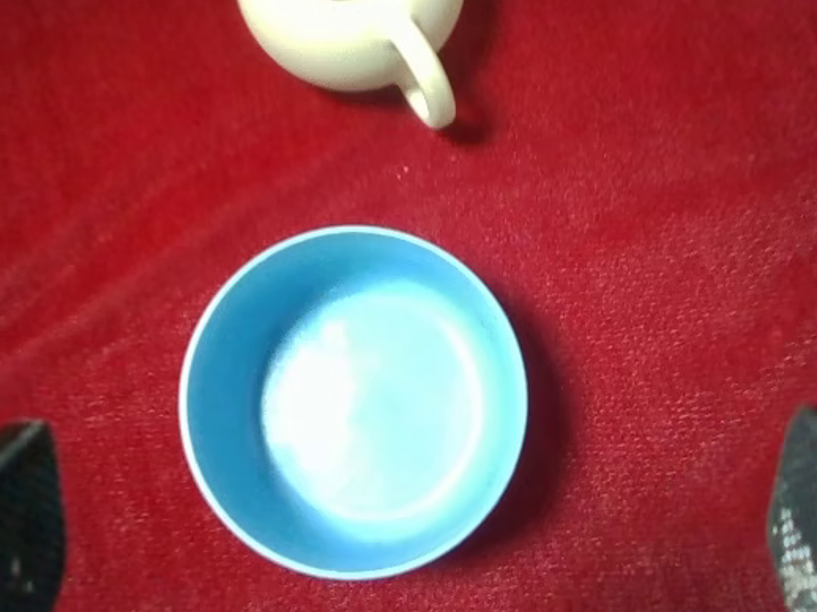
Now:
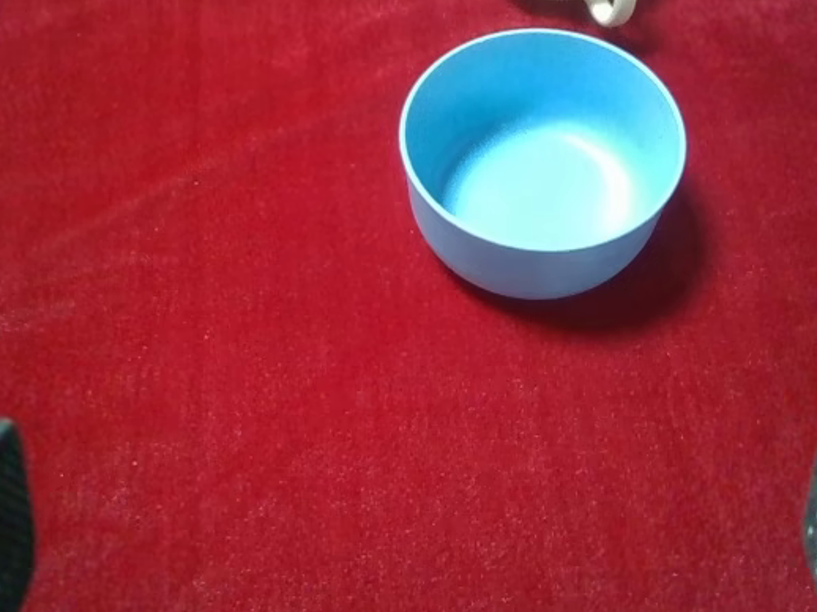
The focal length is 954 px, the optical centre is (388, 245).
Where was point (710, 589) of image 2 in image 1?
out of view
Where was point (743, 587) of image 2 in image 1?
out of view
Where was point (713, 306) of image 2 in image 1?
[585, 498]
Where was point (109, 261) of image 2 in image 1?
out of view
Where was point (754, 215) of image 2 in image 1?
[623, 363]
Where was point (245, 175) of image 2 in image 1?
[20, 409]
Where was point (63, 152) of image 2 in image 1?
out of view
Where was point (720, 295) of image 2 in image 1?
[591, 482]
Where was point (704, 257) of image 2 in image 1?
[570, 433]
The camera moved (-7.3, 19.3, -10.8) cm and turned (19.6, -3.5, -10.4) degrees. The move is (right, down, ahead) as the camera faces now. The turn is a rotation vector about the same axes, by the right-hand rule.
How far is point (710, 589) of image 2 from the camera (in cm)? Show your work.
Match in image 1: out of view, so can't triangulate
Depth by eye ≈ 34.5 cm
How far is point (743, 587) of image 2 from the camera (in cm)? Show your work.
Match in image 1: out of view, so can't triangulate
Depth by eye ≈ 34.5 cm
